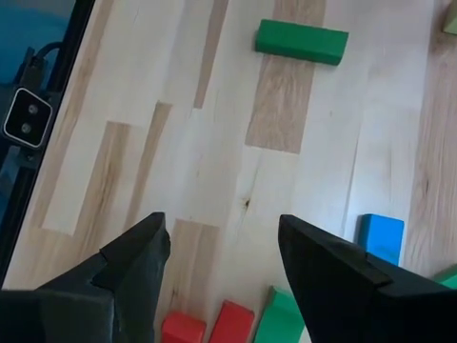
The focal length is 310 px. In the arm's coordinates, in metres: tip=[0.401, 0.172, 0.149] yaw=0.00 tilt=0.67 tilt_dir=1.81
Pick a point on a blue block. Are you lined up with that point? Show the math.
Blue block: at (382, 229)
Where the gripper would land if lowered vertically: (242, 247)
Gap right in the picture ≈ 0.101 m
Gap up in the picture ≈ 0.011 m
Picture right, in the arm's axes = (cos(yaw), sin(yaw)) = (cos(0.00), sin(0.00)) = (1.000, 0.000)
Picture up, in the arm's axes = (-sin(yaw), cos(yaw)) = (0.000, 1.000)
Move = gap right · picture right + gap up · picture up = 0.101 · (1.000, 0.000) + 0.011 · (0.000, 1.000) = (0.101, 0.011) m
New position = tip + move = (0.401, 0.172) + (0.101, 0.011) = (0.502, 0.183) m
Distance to move = √(0.101² + 0.011²) = 0.102 m
Lined up (within 0.02 m)? 0.102 ≥ 0.02, so no
